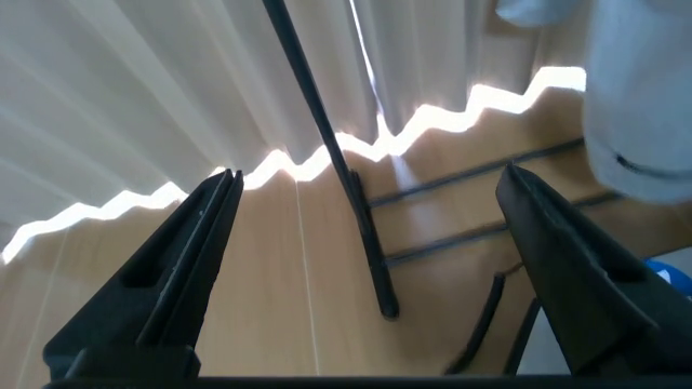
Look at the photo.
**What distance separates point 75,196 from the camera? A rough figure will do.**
about 37in

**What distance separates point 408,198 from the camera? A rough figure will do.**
about 36in

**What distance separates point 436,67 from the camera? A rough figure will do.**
about 33in

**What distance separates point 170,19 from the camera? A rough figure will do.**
about 25in

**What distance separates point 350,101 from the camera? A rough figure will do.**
about 34in

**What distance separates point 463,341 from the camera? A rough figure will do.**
about 28in

